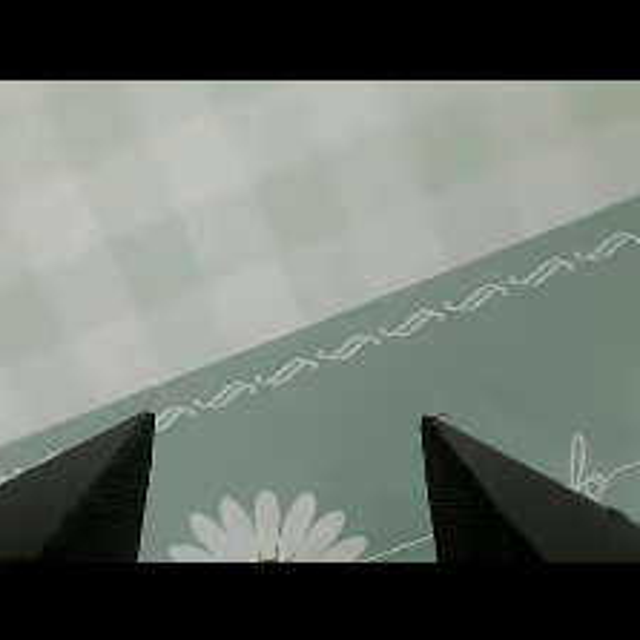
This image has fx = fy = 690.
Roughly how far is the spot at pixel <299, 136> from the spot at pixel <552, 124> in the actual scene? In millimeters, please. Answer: 122
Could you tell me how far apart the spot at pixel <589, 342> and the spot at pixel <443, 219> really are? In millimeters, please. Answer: 98
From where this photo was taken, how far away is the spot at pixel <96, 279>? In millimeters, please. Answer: 343
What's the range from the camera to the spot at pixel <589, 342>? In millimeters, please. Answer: 355
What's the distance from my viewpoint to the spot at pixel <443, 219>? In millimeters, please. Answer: 343
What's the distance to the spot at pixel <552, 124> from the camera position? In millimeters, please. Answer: 339
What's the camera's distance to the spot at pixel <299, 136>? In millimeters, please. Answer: 335
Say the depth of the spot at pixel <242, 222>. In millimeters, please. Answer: 340
